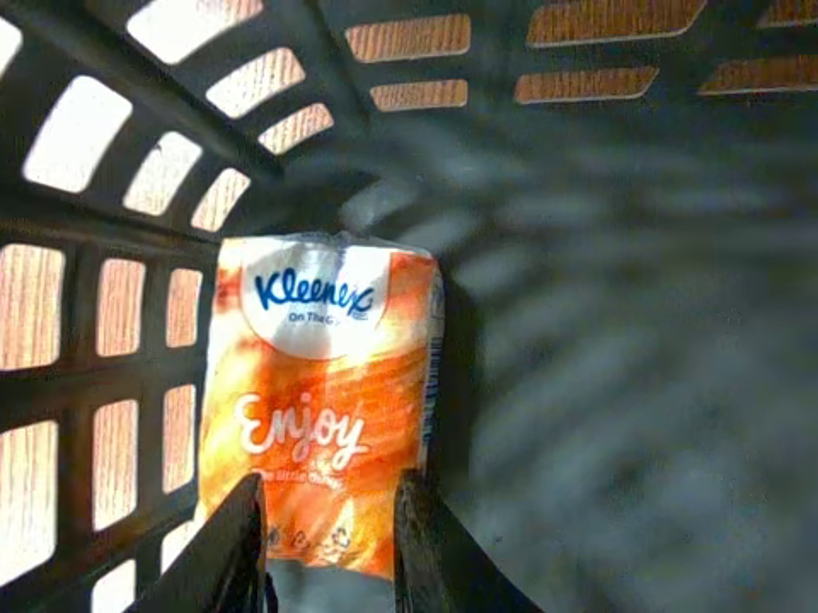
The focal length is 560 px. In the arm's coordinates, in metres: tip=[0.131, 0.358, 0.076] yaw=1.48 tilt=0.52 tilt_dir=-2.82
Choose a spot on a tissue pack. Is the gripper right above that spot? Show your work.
Tissue pack: at (324, 375)
Going straight down, the gripper lands at: (355, 467)
Offset right in the image ~ -0.008 m
Offset up in the image ~ 0.019 m
Image right, in the arm's axes = (cos(yaw), sin(yaw)) = (cos(1.48), sin(1.48)) = (0.091, 0.996)
Image up, in the arm's axes = (-sin(yaw), cos(yaw)) = (-0.996, 0.091)
Move = offset right * image right + offset up * image up = -0.008 * (0.091, 0.996) + 0.019 * (-0.996, 0.091) = (-0.020, -0.006) m
Target = tip + move = (0.131, 0.358) + (-0.020, -0.006) = (0.111, 0.352) m
Length of the move = sqrt((-0.020)**2 + (-0.006)**2) = 0.021 m
Lined up (within 0.02 m)? 0.021 >= 0.02, so no
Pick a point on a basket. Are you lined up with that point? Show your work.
Basket: at (673, 343)
Going straight down, the gripper lands at: (355, 467)
Offset right in the image ~ 0.073 m
Offset up in the image ~ 0.027 m
Image right, in the arm's axes = (cos(yaw), sin(yaw)) = (cos(1.48), sin(1.48)) = (0.091, 0.996)
Image up, in the arm's axes = (-sin(yaw), cos(yaw)) = (-0.996, 0.091)
Move = offset right * image right + offset up * image up = 0.073 * (0.091, 0.996) + 0.027 * (-0.996, 0.091) = (-0.020, 0.075) m
Target = tip + move = (0.131, 0.358) + (-0.020, 0.075) = (0.111, 0.433) m
Length of the move = sqrt((-0.020)**2 + 0.075**2) = 0.078 m
Lined up (within 0.02 m)? 0.078 >= 0.02, so no
